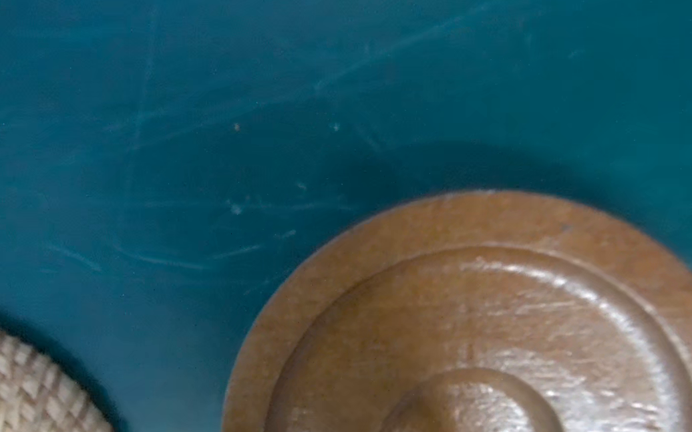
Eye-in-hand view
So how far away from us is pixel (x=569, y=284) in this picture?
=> 3.5 in
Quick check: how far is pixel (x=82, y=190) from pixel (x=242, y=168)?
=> 1.5 in
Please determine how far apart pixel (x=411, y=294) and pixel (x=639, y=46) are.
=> 2.4 in
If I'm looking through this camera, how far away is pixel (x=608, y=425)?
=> 3.6 in
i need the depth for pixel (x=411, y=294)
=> 3.5 in
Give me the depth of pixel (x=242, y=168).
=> 3.8 in
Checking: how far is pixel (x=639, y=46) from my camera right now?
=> 3.5 in
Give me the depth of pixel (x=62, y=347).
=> 4.1 in
